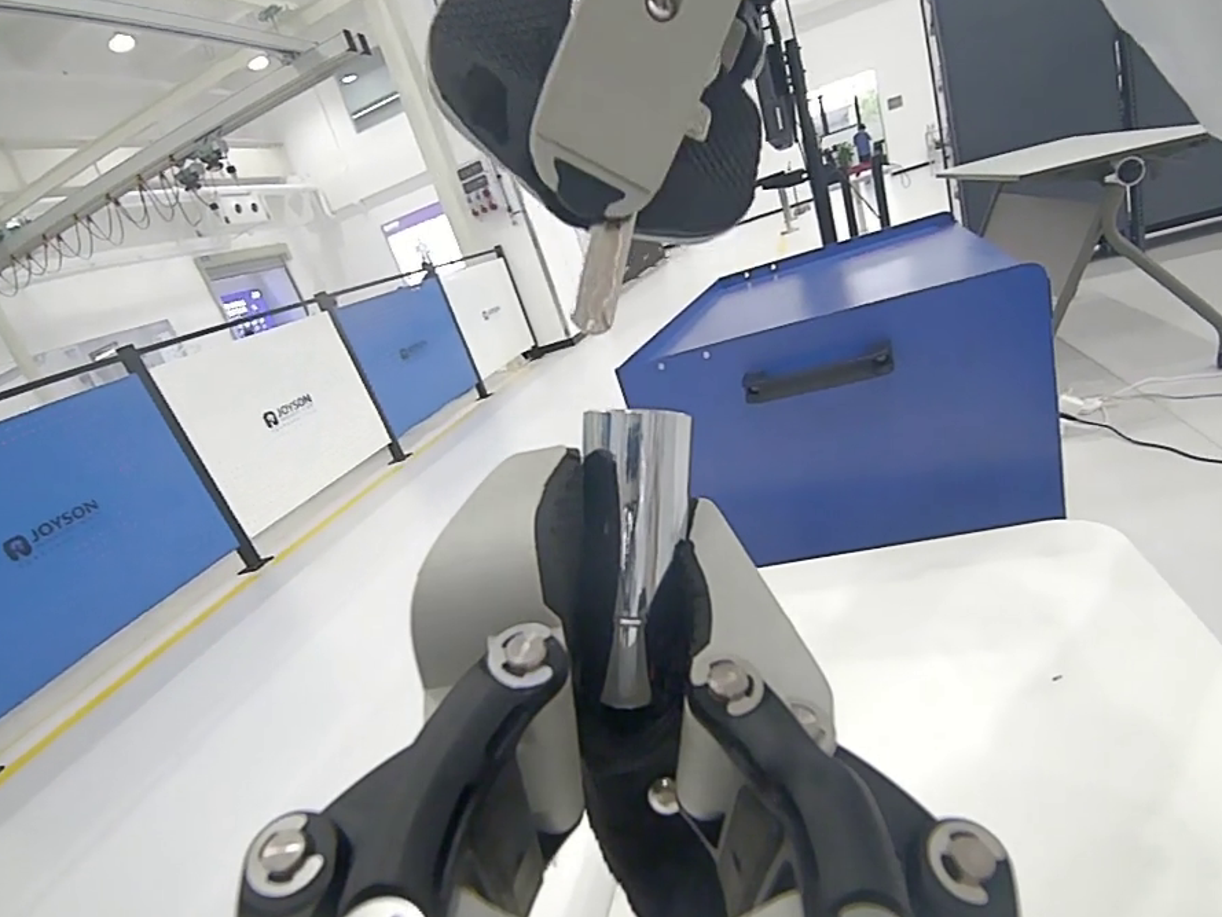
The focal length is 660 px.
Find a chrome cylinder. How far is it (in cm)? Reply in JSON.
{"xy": [648, 446], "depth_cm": 11.6}
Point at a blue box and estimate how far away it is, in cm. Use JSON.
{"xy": [868, 391], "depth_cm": 63.0}
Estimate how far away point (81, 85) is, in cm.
484.2
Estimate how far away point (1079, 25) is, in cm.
305.8
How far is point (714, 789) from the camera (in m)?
0.087
